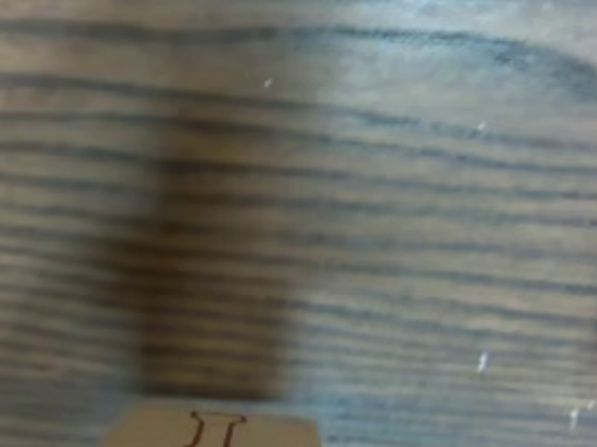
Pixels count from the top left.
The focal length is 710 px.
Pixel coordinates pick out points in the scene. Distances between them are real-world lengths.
(1) How much is the distance from the spot at pixel (x=478, y=298) to the spot at pixel (x=543, y=22)?
Solution: approx 4.8 centimeters
(2) depth of the spot at pixel (x=144, y=159)
Solution: That's 12.8 centimeters.
(3) What's the camera's distance to the spot at pixel (x=216, y=263)?
Solution: The spot at pixel (x=216, y=263) sits about 13.2 centimeters away.
(4) How far into the scene is the spot at pixel (x=491, y=272), counting from the camera?
Solution: Its depth is about 13.5 centimeters.
(5) What's the distance to the spot at pixel (x=572, y=267) from the camera position?
Solution: Looks like 13.5 centimeters.
(6) I want to know how far the spot at pixel (x=543, y=22) is from the camera.
Solution: Around 12.8 centimeters.
